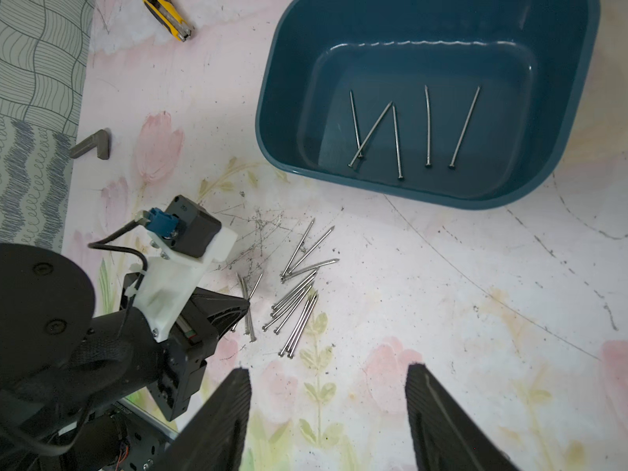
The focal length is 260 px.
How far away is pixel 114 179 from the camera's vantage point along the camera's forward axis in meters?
0.476

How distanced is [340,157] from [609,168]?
22.1 centimetres

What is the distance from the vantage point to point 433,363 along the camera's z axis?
24.1cm

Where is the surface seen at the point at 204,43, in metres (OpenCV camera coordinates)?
(-0.161, -0.266, 0.393)

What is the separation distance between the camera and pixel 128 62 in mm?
475

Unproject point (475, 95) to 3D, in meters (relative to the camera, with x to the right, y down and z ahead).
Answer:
(0.146, -0.118, 0.229)

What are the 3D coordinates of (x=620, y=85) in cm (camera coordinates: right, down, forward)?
(23.6, -10.8, 19.0)

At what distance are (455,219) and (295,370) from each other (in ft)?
0.745

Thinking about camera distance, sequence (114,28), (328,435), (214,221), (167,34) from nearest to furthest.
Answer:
(214,221) < (328,435) < (167,34) < (114,28)

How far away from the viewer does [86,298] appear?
133mm

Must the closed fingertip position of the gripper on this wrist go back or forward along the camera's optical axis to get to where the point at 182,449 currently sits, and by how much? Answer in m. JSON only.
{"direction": "back", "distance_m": 0.033}

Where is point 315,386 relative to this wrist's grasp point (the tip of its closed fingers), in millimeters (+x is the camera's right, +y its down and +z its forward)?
(-2, 105, 196)

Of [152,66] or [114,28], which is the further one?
[114,28]

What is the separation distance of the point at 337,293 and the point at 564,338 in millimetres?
192

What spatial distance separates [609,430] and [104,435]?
584mm

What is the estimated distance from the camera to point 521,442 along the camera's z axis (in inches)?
8.28

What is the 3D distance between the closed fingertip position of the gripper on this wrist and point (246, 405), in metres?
0.031

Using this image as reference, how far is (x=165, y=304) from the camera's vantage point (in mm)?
202

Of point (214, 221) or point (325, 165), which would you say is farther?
point (325, 165)

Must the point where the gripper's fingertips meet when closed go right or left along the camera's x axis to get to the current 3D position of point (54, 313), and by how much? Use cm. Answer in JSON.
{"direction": "left", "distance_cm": 11.9}

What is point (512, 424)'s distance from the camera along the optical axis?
21.3 cm

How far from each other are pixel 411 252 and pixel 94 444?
0.506 meters

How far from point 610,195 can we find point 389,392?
0.239m

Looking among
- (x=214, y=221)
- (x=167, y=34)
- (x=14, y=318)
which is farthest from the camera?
(x=167, y=34)

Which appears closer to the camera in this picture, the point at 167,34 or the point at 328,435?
the point at 328,435

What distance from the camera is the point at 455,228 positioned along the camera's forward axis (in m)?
0.237

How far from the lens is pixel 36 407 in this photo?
132mm
